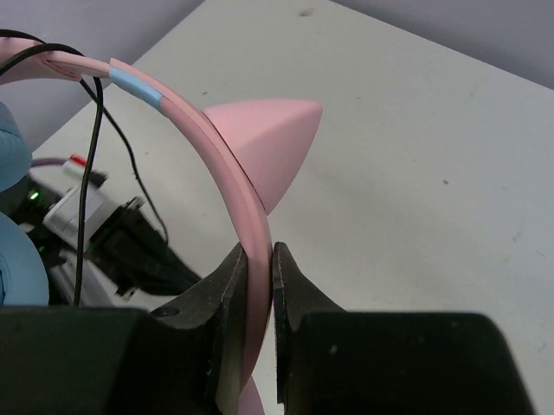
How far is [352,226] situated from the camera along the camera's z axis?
19.22 inches

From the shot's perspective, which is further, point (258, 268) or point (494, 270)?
point (494, 270)

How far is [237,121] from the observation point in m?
0.130

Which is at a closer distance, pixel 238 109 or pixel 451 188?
pixel 238 109

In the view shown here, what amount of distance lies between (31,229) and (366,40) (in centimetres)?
60.4

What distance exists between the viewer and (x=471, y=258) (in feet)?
1.408

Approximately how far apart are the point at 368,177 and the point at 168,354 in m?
0.496

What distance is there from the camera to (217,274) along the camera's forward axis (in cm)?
10.5

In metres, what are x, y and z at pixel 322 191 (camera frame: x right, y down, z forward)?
(0.070, -0.033, 0.524)

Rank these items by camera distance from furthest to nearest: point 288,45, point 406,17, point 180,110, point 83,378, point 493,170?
point 288,45
point 406,17
point 493,170
point 180,110
point 83,378

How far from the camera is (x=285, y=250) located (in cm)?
13.3

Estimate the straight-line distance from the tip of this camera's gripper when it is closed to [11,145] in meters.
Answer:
0.125

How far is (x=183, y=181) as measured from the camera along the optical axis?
605mm

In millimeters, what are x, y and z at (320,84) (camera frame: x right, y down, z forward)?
(78, -232, 610)

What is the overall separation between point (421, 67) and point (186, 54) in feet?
1.618

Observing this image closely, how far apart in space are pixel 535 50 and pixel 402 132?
8.20 inches

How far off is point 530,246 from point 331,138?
31.2cm

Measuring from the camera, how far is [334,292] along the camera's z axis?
459mm

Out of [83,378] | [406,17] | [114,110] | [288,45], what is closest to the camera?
[83,378]

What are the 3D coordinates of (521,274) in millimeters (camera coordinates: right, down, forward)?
(297, 75, 407)

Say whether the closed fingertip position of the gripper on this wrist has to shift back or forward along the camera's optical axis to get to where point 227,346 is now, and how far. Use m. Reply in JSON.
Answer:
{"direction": "back", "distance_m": 0.073}

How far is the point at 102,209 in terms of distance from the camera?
34.1 centimetres

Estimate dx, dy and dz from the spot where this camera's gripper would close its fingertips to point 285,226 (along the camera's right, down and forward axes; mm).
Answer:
(18, 5, 368)

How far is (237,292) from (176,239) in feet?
1.609

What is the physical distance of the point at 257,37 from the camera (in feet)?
2.325

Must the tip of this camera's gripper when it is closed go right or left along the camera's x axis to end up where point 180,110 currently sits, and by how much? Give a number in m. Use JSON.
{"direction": "left", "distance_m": 0.029}

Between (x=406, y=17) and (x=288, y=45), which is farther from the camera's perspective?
(x=288, y=45)
